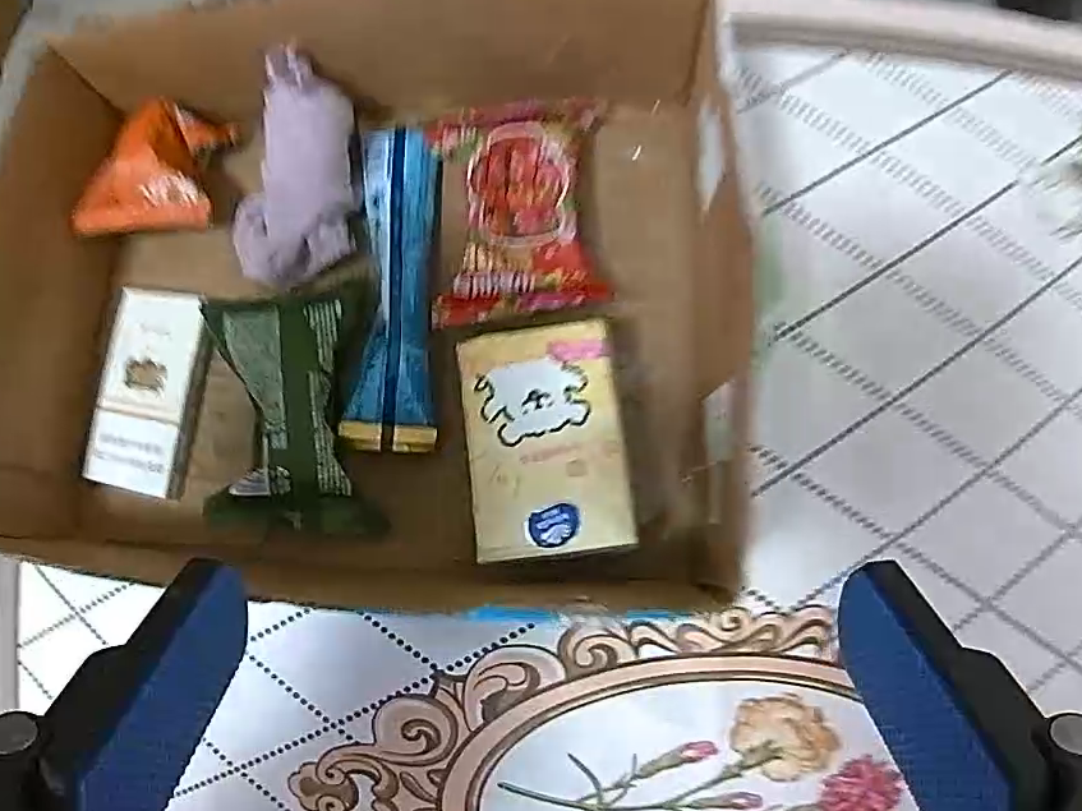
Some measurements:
Leave the leftmost of the two items and take the other. Which one gets taken, the green packet at column 288, row 404 or the yellow tissue pack?
=> the yellow tissue pack
If the arm was aimed at the red packet at column 521, row 212 but stopped at the orange packet at column 147, row 180, on which side of its target did it miss, left or right?
=> left
To move the white flat box at column 147, row 410 farther from the frame's centre, would a right or left pan of the camera help?
=> right
After swapping the positions of the yellow tissue pack and the green packet at column 288, row 404 in an editor, which side of the yellow tissue pack is the green packet at column 288, row 404 on, left or right?
=> right
Sweeping sideways from the photo's centre, which direction gets you to the edge without ever passing the orange packet at column 147, row 180, right or left?
=> right
From the viewpoint of someone looking out from the camera, is the white flat box at column 147, row 410 on their left or right?
=> left
